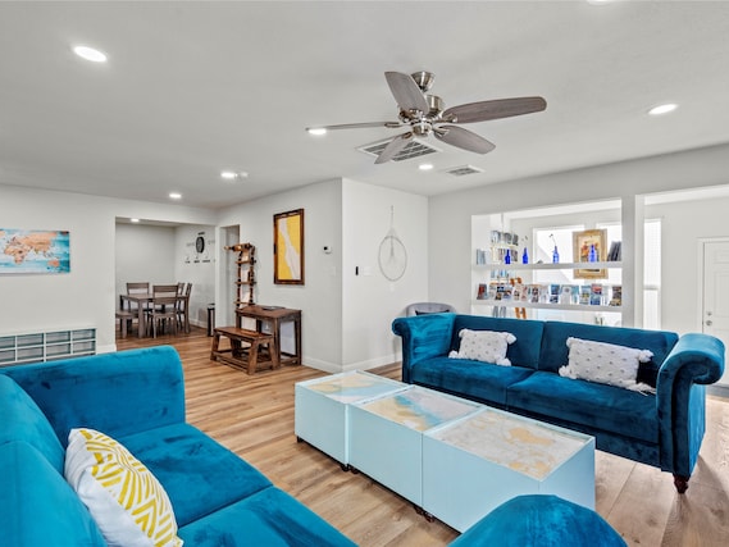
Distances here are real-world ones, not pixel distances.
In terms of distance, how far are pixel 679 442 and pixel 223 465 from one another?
94.5 inches

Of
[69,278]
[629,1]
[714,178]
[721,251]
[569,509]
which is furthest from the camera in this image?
[69,278]

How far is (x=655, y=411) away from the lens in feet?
7.36

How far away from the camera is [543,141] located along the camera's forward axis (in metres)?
3.38

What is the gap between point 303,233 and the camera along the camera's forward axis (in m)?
5.23

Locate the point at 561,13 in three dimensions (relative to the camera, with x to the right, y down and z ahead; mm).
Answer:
(886, -1166, 1728)

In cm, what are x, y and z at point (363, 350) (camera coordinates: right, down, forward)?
(-1, 97, 492)

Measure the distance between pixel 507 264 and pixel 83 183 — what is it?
564 cm

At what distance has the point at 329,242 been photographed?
15.9 ft

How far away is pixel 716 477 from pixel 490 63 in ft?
9.20

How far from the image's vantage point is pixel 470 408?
2388 millimetres

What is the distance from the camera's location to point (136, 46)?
2.02 metres

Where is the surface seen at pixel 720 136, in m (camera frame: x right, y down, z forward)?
(3.00, -1.15, 3.21)

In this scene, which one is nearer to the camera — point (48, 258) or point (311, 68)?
point (311, 68)

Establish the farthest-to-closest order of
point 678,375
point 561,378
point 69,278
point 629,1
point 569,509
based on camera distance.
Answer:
1. point 69,278
2. point 561,378
3. point 678,375
4. point 629,1
5. point 569,509

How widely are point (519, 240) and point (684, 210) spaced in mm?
2143

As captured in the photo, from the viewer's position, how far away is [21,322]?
5357 mm

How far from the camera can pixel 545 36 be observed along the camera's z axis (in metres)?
1.90

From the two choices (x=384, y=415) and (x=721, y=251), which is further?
(x=721, y=251)

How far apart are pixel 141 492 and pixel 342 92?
7.49 feet

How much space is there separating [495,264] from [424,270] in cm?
105

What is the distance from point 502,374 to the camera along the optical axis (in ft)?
9.95

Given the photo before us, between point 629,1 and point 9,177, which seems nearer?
point 629,1
